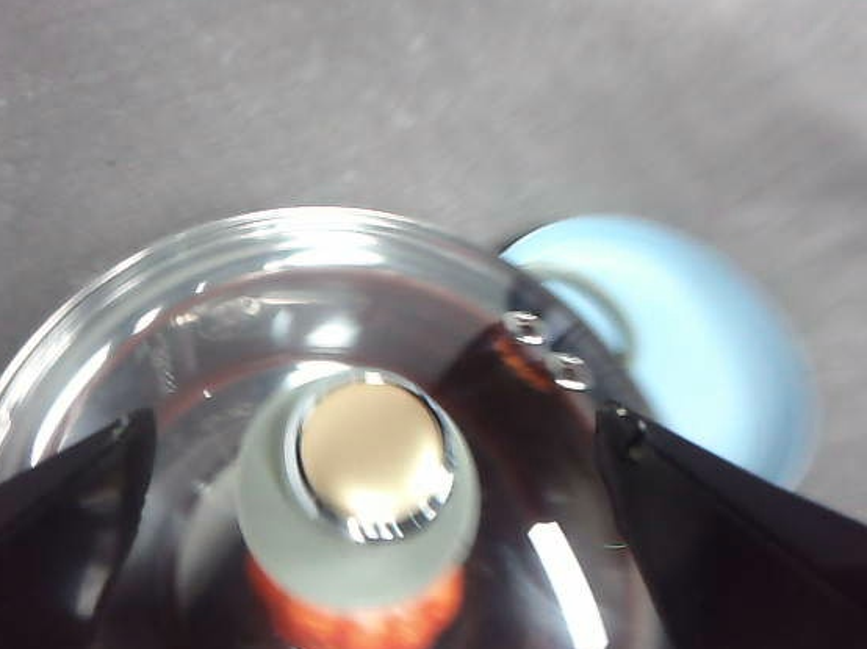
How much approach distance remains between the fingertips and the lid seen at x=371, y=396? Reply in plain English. Only counting the approach direction, the lid seen at x=371, y=396 is forward of the fingertip plane by 0.067 meters.
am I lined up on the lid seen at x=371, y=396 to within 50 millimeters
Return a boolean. true
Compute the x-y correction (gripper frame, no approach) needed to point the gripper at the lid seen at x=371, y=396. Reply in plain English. The in-plane displacement from the gripper axis to the lid seen at x=371, y=396 amounts to 0.003 meters left and 0.026 meters down.
